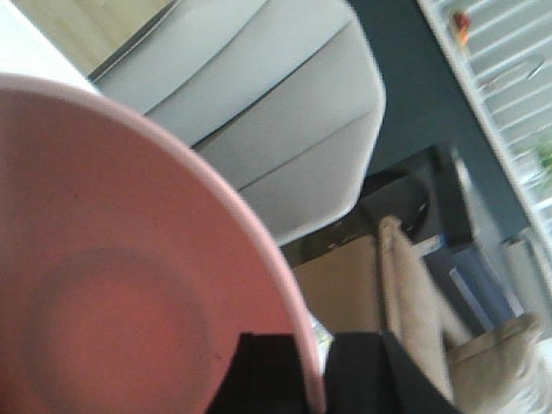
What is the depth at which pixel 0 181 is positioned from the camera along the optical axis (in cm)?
15.3

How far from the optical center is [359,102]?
1056 mm

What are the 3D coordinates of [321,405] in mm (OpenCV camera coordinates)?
(7, 33, 94)

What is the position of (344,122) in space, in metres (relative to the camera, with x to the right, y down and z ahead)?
(0.127, -0.157, 1.063)

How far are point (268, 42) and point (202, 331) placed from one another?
2.919 ft

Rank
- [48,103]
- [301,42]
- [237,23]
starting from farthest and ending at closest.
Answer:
[301,42] > [237,23] > [48,103]

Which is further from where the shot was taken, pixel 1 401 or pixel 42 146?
pixel 1 401

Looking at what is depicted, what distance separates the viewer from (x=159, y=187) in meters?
0.141

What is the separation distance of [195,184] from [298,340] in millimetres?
45

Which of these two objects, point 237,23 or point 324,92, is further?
point 324,92

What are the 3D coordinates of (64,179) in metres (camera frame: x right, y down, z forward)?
(-0.054, -0.007, 0.152)

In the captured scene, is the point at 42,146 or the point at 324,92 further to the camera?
the point at 324,92

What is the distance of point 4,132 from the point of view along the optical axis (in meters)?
0.139

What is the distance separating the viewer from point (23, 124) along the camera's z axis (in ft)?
0.446

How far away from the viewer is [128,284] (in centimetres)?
17.1

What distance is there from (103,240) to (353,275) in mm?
1444

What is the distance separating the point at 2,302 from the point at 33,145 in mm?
57

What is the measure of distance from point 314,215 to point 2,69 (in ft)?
2.210

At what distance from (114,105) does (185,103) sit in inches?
36.72

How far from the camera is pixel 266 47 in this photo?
1.001 meters

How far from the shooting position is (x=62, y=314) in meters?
0.175

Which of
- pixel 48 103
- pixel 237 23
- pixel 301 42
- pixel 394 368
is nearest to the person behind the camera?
pixel 394 368

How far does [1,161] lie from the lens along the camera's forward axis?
5.81 inches
